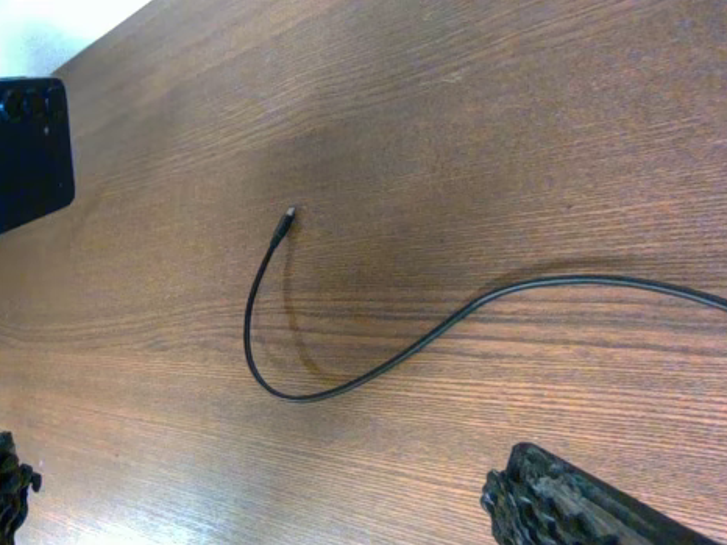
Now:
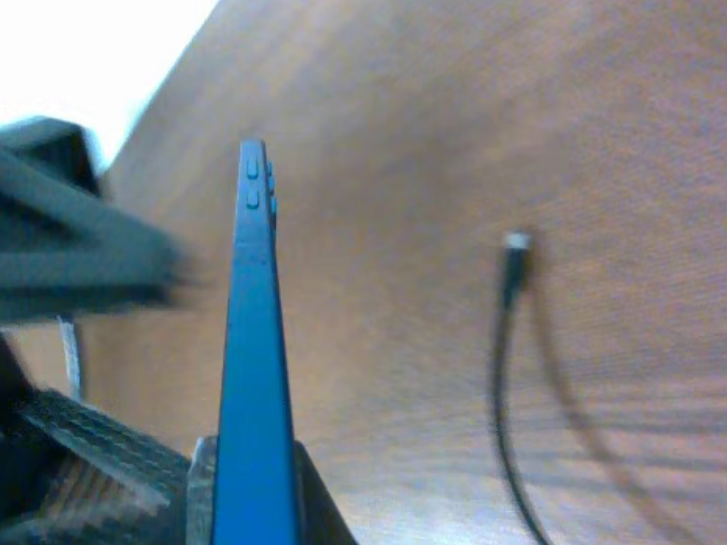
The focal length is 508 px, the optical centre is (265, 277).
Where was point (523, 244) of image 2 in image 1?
[293, 213]
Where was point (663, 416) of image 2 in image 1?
[320, 308]
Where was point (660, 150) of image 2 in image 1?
[359, 181]
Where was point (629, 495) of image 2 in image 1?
[296, 346]
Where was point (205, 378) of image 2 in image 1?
[80, 270]
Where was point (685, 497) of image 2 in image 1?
[316, 346]
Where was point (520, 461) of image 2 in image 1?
[257, 330]
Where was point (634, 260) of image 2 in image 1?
[333, 232]
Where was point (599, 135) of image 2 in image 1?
[341, 166]
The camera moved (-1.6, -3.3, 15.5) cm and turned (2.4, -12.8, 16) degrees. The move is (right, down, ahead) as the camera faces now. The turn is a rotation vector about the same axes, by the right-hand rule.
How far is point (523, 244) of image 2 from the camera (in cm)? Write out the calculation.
Match in image 1: (293, 213)
Lens distortion: small
Without the rotation = (293, 213) rotated by (-2.4, 12.8, -16) degrees = (392, 211)
Parallax in x = 392 − 523 = -131 px
Pixels from centre = 392 − 265 = 127 px
Depth = (focal length × move right − pixels from centre × move ahead) / parallax = (508 × (-1.6) − 127 × 15.5) / (-131) = (-812.8 − 1968.5) / (-131) = -2781.3 / (-131) = 21.2 cm
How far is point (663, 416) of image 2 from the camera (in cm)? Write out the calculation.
Match in image 1: (320, 308)
Lens distortion: small
Without the rotation = (320, 308) rotated by (-2.4, 12.8, -16) degrees = (449, 298)
Parallax in x = 449 − 663 = -214 px
Pixels from centre = 449 − 265 = 184 px
Depth = (focal length × move right − pixels from centre × move ahead) / parallax = (508 × (-1.6) − 184 × 15.5) / (-214) = (-812.8 − 2852) / (-214) = -3664.8 / (-214) = 17.1 cm
